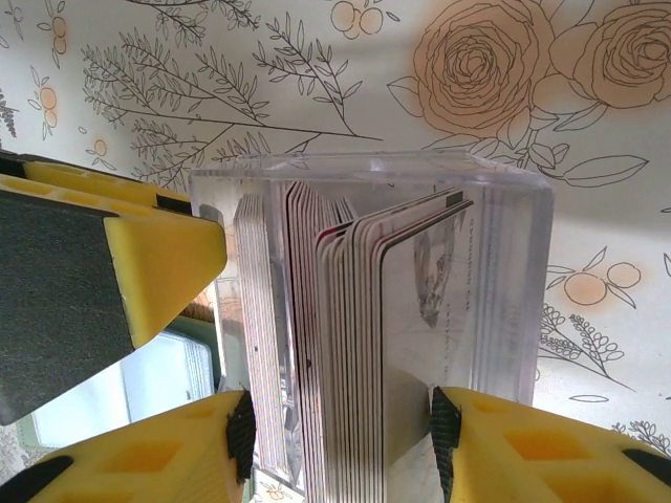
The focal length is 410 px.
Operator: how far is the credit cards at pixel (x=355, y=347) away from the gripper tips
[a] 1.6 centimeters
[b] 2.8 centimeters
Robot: [a]
